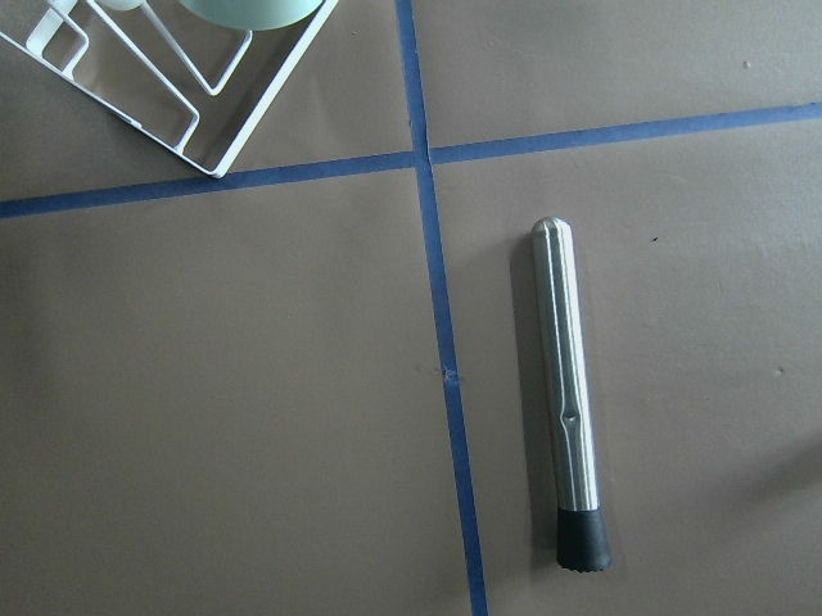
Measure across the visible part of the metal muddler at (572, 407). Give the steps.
Actual size: about 20.8 cm
Edges: (557, 218), (585, 571)
Size in the image = sqrt((585 - 557)^2 + (571 - 218)^2) = 354 px
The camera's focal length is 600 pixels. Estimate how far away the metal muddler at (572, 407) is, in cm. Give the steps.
Depth = focal length * actual size / size in the image = 600 * 20.8 / 354 = 35.3 cm
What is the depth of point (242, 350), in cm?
36.0
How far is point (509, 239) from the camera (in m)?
0.364
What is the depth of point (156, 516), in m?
0.360
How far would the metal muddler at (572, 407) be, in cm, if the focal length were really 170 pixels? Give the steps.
Depth = focal length * actual size / size in the image = 170 * 20.8 / 354 = 10.0 cm
